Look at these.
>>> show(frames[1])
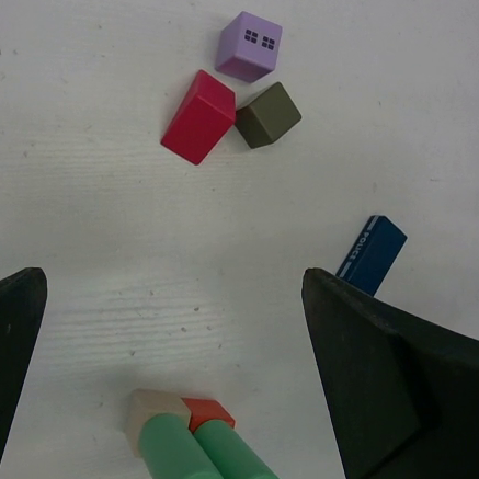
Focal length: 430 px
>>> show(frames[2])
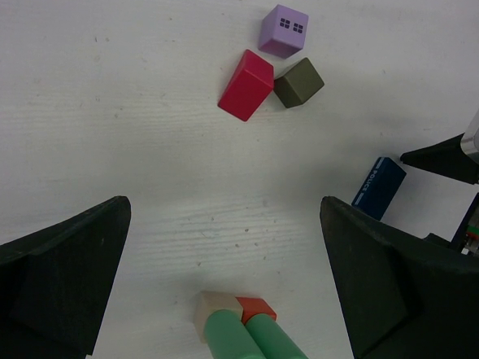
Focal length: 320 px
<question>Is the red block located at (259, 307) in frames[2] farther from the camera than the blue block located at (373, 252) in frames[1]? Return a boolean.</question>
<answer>False</answer>
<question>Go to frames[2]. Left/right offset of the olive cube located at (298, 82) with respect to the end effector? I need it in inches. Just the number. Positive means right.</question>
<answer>2.3</answer>
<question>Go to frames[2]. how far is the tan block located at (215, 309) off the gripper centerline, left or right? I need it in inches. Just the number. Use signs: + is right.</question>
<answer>-0.4</answer>
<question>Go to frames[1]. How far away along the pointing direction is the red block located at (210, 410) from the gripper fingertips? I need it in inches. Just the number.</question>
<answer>0.5</answer>
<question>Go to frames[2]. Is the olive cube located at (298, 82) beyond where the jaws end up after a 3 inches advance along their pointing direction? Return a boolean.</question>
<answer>True</answer>
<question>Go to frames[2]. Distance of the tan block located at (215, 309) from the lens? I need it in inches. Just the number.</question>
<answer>9.6</answer>
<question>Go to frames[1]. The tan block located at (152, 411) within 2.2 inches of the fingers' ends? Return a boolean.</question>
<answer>False</answer>
